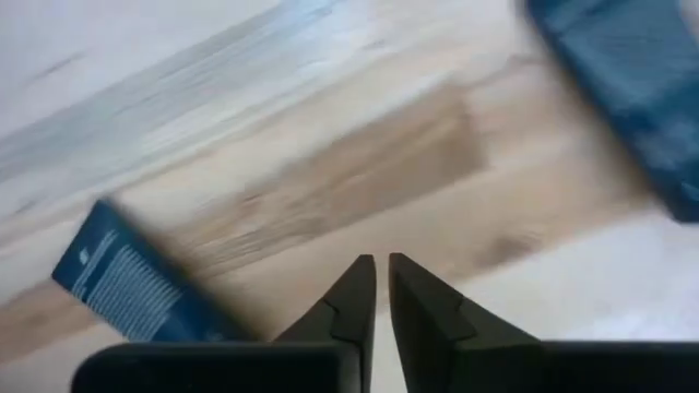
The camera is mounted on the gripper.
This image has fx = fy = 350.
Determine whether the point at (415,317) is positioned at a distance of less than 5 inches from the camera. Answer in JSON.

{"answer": true}

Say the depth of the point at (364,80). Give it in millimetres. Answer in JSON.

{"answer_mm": 141}

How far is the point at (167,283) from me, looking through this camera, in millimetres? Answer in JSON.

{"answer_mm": 149}

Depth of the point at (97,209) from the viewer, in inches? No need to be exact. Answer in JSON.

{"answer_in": 6}

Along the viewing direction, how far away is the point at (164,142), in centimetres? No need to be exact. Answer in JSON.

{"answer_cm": 15}

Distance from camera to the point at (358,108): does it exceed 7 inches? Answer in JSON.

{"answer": false}

